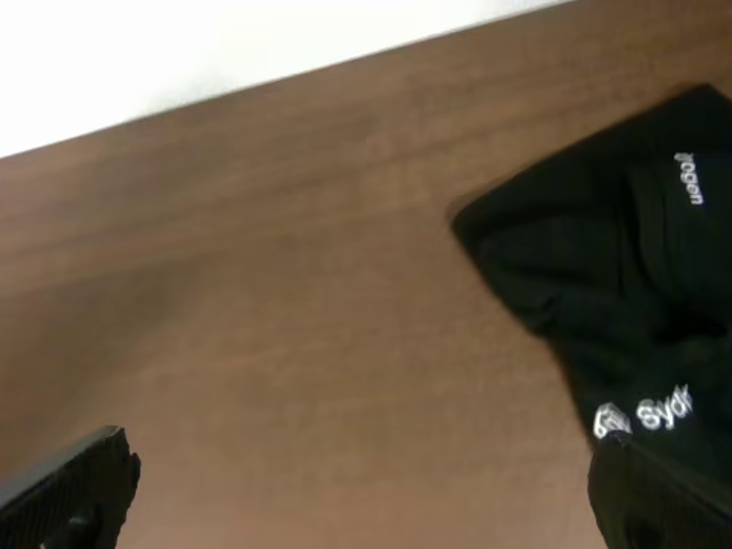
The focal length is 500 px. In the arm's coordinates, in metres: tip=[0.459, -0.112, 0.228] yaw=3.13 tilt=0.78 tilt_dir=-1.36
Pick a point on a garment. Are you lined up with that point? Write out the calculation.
Garment: at (659, 246)
Going straight down, the gripper lands at: (440, 444)
Gap right in the image: about 0.137 m
Gap up in the image: about 0.114 m
Image right, in the arm's axes = (cos(yaw), sin(yaw)) = (cos(3.13), sin(3.13)) = (-1.000, 0.012)
Image up, in the arm's axes = (-sin(yaw), cos(yaw)) = (-0.012, -1.000)
Move = gap right * image right + gap up * image up = 0.137 * (-1.000, 0.012) + 0.114 * (-0.012, -1.000) = (-0.138, -0.112) m
Goal = tip + move = (0.459, -0.112) + (-0.138, -0.112) = (0.321, -0.224) m
Length of the move = sqrt((-0.138)^2 + (-0.112)^2) = 0.178 m
Lined up (within 0.02 m)? 0.178 >= 0.02, so no
